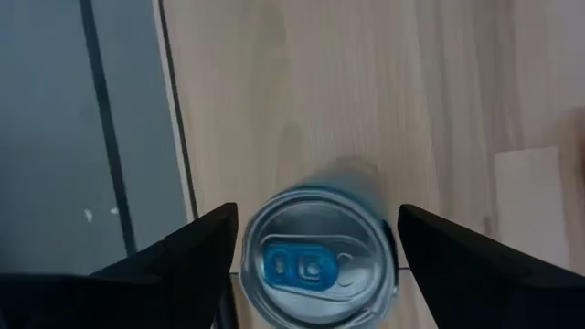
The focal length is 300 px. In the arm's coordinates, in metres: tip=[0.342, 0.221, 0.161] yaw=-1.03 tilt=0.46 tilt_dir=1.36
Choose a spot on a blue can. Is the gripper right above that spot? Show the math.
Blue can: at (319, 259)
Spot straight below the gripper: (321, 218)
Offset right in the picture ≈ 0.004 m
Offset up in the picture ≈ -0.008 m
Picture right, in the arm's axes = (cos(yaw), sin(yaw)) = (cos(-1.03), sin(-1.03)) = (0.515, -0.857)
Picture up, in the arm's axes = (-sin(yaw), cos(yaw)) = (0.857, 0.515)
Move = offset right * picture right + offset up * picture up = 0.004 * (0.515, -0.857) + (-0.008) * (0.857, 0.515) = (-0.005, -0.008) m
Target = tip + move = (0.342, 0.221) + (-0.005, -0.008) = (0.337, 0.213) m
Length of the move = sqrt((-0.005)^2 + (-0.008)^2) = 0.009 m
Lined up (within 0.02 m)? 0.009 < 0.02, so yes
